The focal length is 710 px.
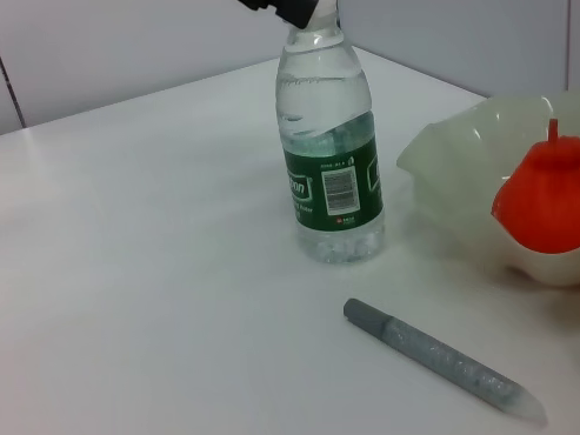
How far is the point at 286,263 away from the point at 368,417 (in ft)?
0.505

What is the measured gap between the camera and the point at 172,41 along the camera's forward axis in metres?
0.846

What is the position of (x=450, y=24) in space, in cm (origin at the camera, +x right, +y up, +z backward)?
(15.6, 18.9, -69.1)

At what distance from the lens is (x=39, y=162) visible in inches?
27.91

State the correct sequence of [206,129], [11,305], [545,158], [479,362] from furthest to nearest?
[206,129] → [11,305] → [545,158] → [479,362]

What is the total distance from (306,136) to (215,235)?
13.8 centimetres

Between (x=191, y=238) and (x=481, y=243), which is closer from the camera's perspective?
(x=481, y=243)

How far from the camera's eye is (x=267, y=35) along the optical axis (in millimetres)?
887

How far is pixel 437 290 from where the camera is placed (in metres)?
0.428

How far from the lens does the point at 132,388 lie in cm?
39.7

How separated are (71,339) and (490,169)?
30.5 cm

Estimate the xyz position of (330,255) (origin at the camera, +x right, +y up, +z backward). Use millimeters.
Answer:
(26, -25, -465)

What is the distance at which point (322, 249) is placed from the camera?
46.5cm

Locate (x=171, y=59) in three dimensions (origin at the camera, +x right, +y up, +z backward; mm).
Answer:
(-141, 188, -855)

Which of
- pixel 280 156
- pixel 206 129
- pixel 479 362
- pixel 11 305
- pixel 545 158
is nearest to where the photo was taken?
pixel 479 362

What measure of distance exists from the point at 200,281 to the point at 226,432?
141 millimetres

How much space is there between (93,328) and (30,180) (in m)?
0.271

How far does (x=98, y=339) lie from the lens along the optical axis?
1.450ft

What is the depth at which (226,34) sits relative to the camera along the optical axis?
0.867m

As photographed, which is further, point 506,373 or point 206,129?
point 206,129

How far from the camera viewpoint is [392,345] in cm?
38.5

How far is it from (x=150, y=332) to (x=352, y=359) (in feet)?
0.426
